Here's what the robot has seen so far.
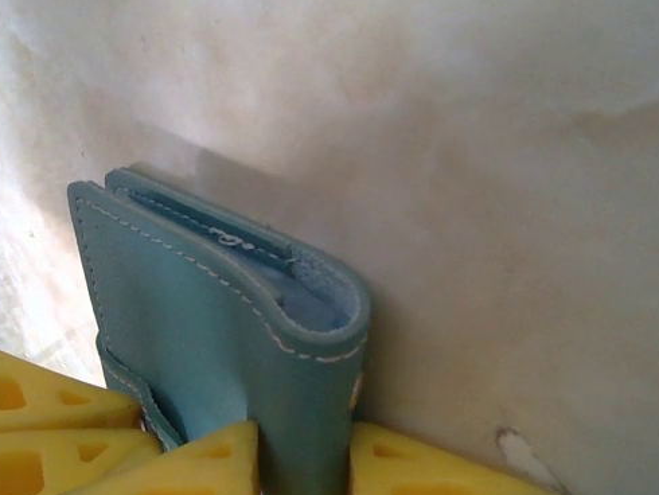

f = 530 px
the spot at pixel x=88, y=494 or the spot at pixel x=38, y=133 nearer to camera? The spot at pixel x=88, y=494.
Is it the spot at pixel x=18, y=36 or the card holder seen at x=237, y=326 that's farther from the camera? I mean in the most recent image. I think the spot at pixel x=18, y=36.
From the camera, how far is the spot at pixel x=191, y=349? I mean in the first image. The depth is 9.2cm.
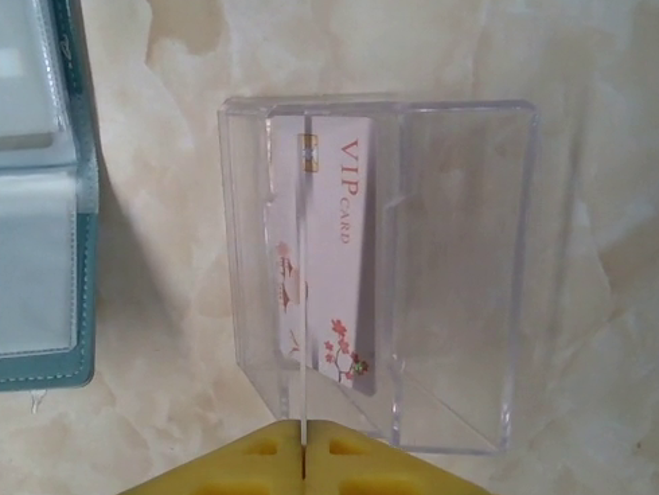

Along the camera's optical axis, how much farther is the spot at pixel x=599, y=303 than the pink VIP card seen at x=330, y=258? The gap is 5.9cm.
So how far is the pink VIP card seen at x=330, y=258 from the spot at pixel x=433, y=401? I get 10.0cm.
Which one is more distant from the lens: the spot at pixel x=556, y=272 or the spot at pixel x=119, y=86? The spot at pixel x=556, y=272 is the farther one.
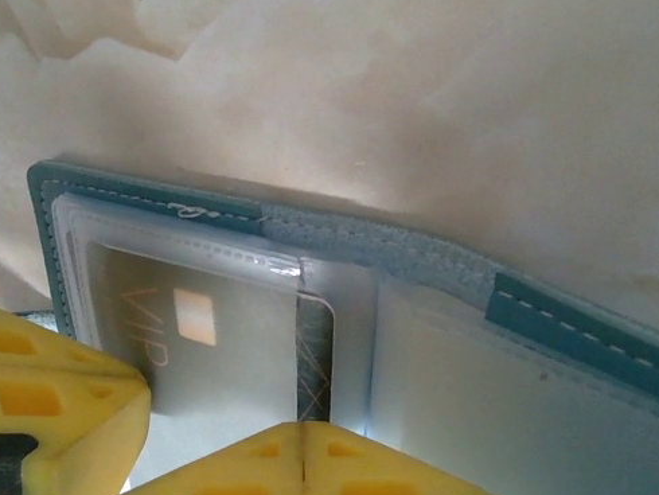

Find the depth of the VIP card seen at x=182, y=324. The depth is 10.2cm.
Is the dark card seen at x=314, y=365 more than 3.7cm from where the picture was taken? yes
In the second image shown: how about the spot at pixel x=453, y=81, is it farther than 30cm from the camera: no
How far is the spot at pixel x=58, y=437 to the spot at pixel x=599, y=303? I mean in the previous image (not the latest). They're about 23.0cm apart.
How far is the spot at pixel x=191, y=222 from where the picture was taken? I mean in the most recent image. 9.7cm.
